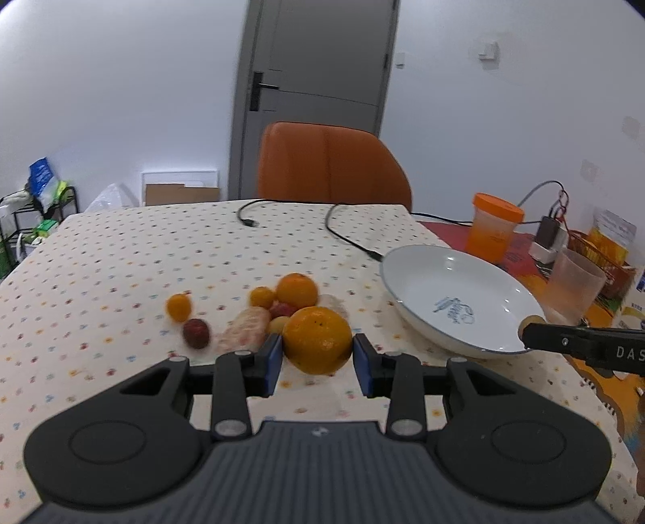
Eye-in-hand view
How far off is the orange chair at (331, 161) from whoever took this picture (inches)? Format: JSON -> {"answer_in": 29.5}
Relative to the camera, is pixel (281, 506) nearer than pixel (294, 193)? Format: JSON -> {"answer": true}
Say which is nearer to the lens: pixel (500, 230) or pixel (427, 112). Format: JSON -> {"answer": "pixel (500, 230)"}
Is pixel (393, 328) more remote from the camera than pixel (529, 136)? Format: JSON -> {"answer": false}
Give me the direct distance from the orange chair at (331, 161) to pixel (294, 193). Give it in inches. Format: JSON -> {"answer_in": 6.7}
For this image, determine the depth of pixel (521, 53). Give it in inches. Format: JSON -> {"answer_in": 25.8}
Work out how far pixel (281, 506) is from pixel (393, 328). Give it in inches. Format: JSON -> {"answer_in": 10.3}
